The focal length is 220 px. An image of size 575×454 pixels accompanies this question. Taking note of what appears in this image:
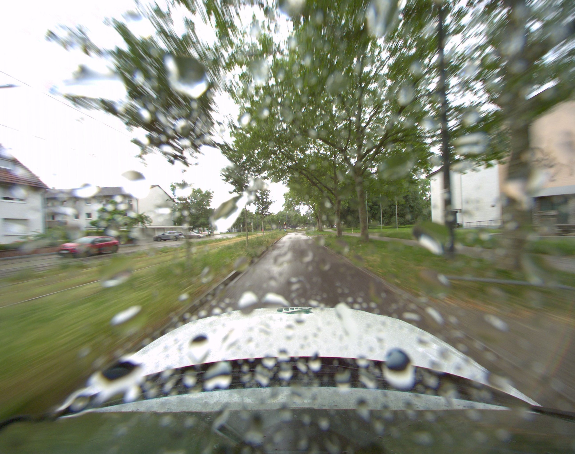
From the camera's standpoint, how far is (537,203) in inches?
977

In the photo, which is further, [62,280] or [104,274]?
[104,274]

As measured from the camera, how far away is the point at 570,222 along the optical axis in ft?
75.5

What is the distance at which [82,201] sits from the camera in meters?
42.0

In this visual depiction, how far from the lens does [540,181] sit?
24.3 m

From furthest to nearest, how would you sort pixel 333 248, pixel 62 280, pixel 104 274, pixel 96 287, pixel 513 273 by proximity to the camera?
pixel 333 248, pixel 104 274, pixel 62 280, pixel 96 287, pixel 513 273

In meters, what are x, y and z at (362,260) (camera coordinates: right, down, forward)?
(2.97, 1.44, 9.06)

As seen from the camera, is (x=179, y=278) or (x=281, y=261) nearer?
(x=179, y=278)

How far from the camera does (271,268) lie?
316 inches

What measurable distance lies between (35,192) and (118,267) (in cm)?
1984

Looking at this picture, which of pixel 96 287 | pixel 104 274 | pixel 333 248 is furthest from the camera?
pixel 333 248

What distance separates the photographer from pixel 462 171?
621 inches

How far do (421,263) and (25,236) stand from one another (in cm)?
3101

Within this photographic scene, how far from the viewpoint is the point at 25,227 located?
19.7 m

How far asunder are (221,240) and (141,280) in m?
25.8

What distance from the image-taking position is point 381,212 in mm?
48718

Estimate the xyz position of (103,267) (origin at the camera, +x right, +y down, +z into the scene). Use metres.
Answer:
(-9.20, 2.00, 10.55)

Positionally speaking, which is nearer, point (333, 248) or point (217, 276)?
point (217, 276)

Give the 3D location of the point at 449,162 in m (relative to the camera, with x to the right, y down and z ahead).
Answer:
(5.80, -2.30, 7.87)

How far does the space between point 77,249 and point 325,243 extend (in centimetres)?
1844

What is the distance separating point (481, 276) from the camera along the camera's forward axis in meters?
4.19

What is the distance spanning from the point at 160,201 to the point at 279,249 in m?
44.3

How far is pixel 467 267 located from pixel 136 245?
30955 millimetres
